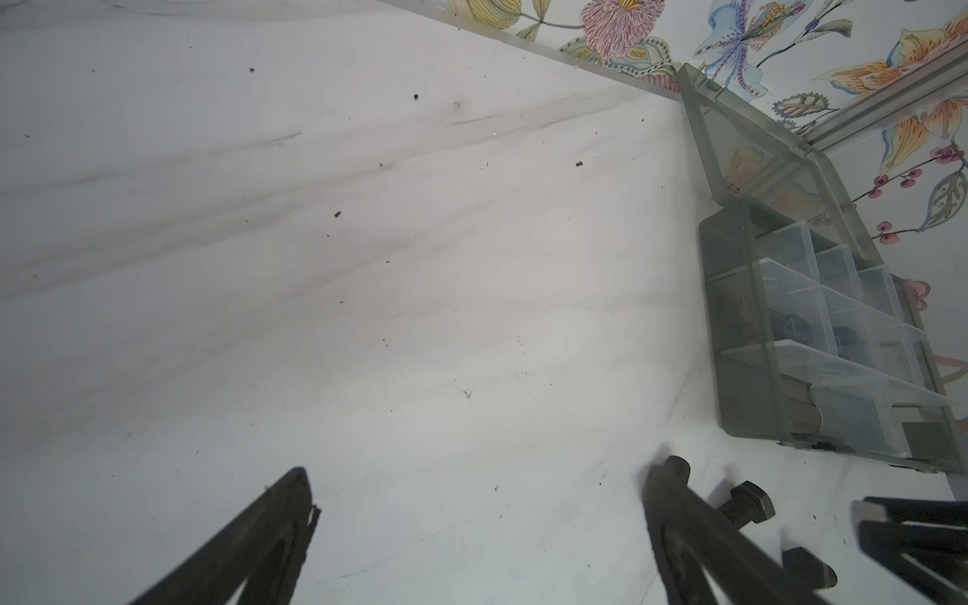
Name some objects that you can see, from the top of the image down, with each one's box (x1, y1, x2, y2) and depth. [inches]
- black bolt: [717, 481, 775, 530]; 9.6 in
- black plastic part: [782, 547, 837, 590]; 9.7 in

